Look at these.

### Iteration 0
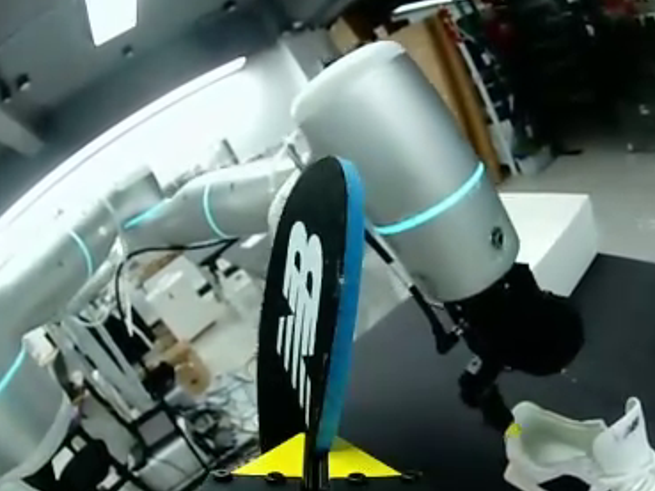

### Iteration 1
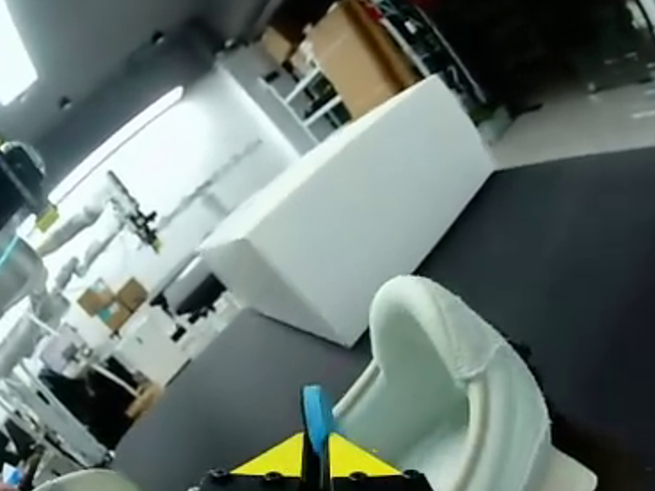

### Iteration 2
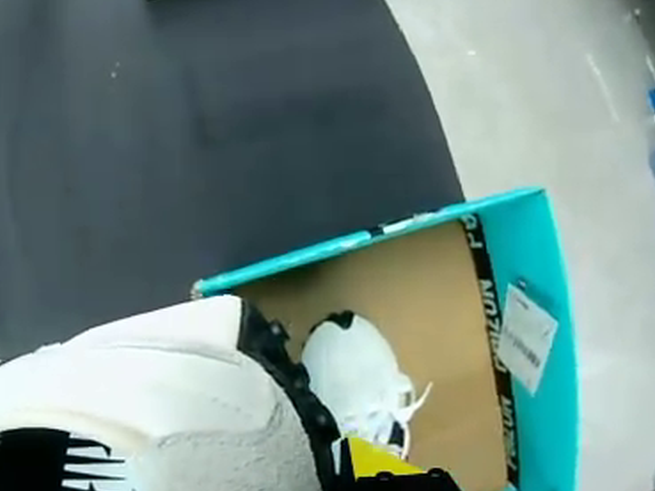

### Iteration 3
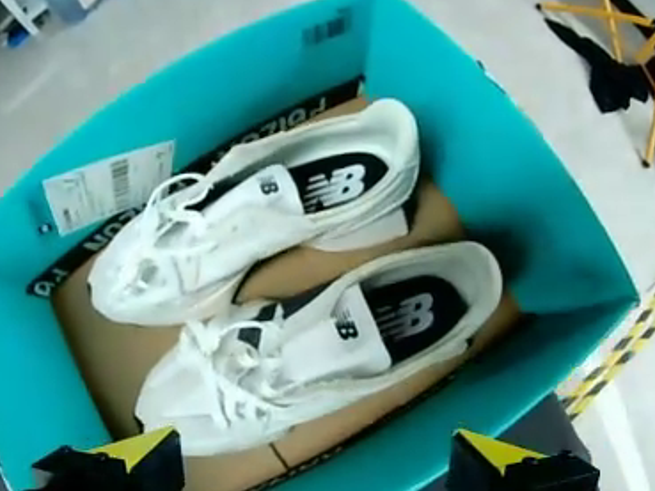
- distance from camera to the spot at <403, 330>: 0.27 m.
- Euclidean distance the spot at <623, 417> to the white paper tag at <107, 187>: 1.59 m.
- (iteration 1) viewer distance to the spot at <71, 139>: 3.89 m.
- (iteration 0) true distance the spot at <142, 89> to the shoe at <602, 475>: 5.25 m.
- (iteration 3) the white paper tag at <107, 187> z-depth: 0.26 m.
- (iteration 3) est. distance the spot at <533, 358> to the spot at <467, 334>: 0.05 m.
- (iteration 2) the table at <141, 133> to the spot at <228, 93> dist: 0.11 m.
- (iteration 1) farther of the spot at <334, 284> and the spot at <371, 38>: The spot at <371, 38>.
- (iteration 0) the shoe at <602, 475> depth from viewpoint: 0.26 m.
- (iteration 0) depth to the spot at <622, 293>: 0.56 m.
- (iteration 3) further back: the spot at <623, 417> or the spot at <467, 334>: The spot at <623, 417>.
